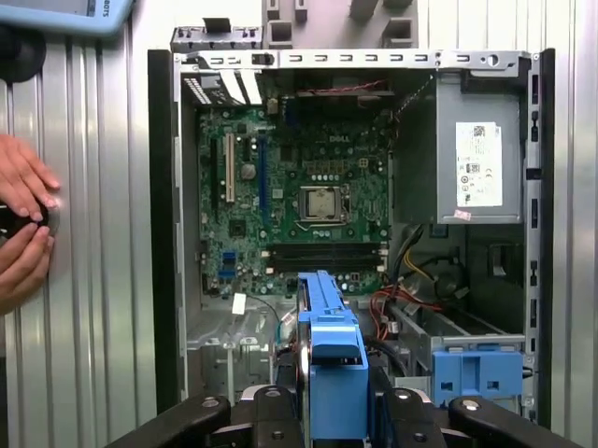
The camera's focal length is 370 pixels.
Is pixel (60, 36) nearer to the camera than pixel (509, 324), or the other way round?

Pixel (509, 324)

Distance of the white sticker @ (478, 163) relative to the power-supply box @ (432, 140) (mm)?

48 millimeters

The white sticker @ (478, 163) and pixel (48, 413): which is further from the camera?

Pixel (48, 413)

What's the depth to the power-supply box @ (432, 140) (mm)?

353 millimeters

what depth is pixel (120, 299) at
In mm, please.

497 millimeters

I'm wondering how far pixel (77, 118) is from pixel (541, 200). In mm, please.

554 millimeters

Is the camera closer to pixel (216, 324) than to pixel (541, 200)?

No

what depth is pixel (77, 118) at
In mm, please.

489 millimeters

